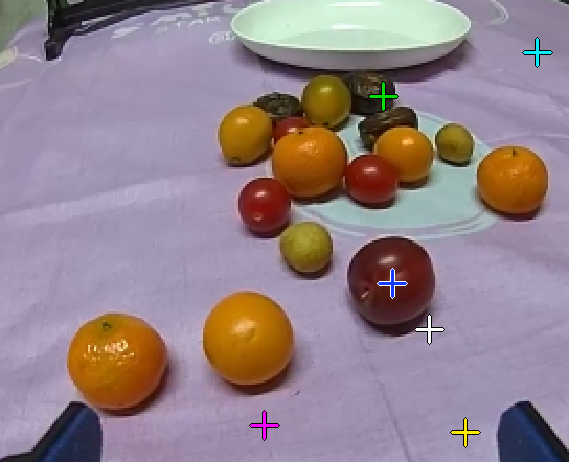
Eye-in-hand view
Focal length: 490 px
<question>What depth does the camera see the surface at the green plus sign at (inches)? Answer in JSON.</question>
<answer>{"answer_in": 14}</answer>
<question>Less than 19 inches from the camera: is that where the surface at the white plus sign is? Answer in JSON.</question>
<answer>{"answer": true}</answer>
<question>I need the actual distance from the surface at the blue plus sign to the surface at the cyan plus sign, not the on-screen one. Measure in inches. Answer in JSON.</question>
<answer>{"answer_in": 16}</answer>
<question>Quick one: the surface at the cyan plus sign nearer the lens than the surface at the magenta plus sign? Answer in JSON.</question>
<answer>{"answer": false}</answer>
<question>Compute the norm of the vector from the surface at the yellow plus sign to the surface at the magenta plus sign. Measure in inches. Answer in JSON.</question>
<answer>{"answer_in": 3}</answer>
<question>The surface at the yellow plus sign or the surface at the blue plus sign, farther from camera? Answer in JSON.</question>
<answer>{"answer": "surface at the blue plus sign"}</answer>
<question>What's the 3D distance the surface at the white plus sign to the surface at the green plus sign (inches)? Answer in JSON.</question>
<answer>{"answer_in": 8}</answer>
